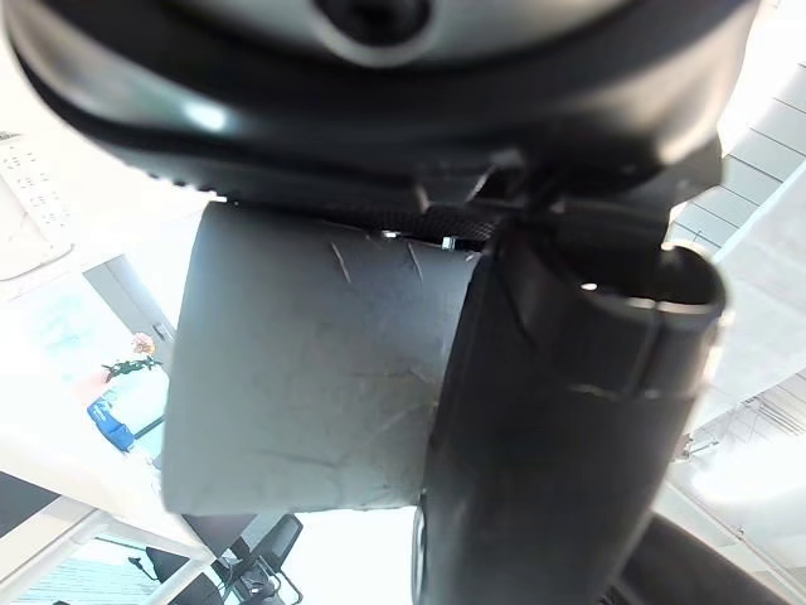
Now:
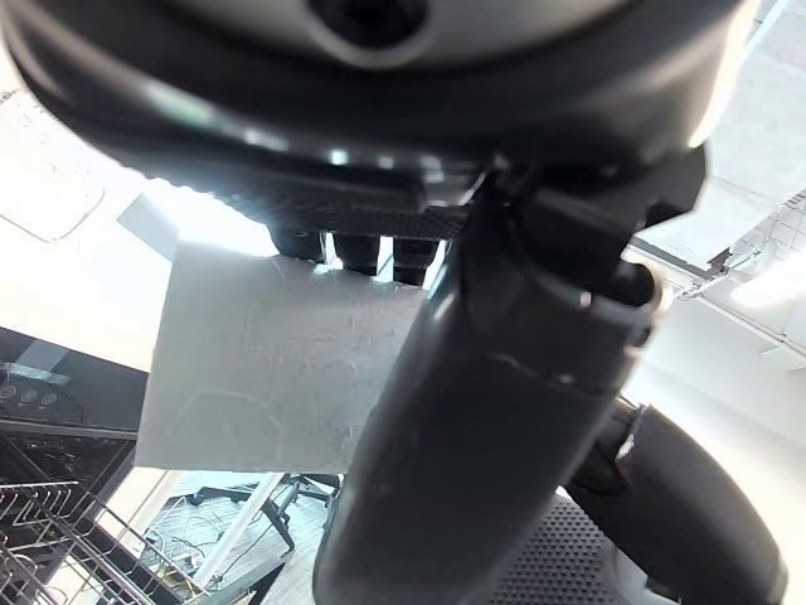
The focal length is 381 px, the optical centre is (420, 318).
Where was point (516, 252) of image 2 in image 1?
on the gripper
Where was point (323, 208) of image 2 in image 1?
on the gripper
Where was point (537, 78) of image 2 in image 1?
on the gripper
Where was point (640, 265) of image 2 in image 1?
on the gripper
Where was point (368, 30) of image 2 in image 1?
on the gripper
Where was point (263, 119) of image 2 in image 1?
on the gripper
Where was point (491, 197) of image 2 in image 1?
on the gripper
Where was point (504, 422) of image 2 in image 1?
on the gripper
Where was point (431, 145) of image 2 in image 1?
on the gripper
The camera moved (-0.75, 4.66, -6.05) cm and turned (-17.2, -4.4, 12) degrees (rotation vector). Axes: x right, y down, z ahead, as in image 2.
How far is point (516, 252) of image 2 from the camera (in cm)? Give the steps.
In image 1: it moves with the camera, so can't triangulate
Estimated depth ~ 5.2 cm
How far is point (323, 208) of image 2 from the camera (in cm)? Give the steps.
In image 1: it moves with the camera, so can't triangulate
Estimated depth ~ 6.3 cm
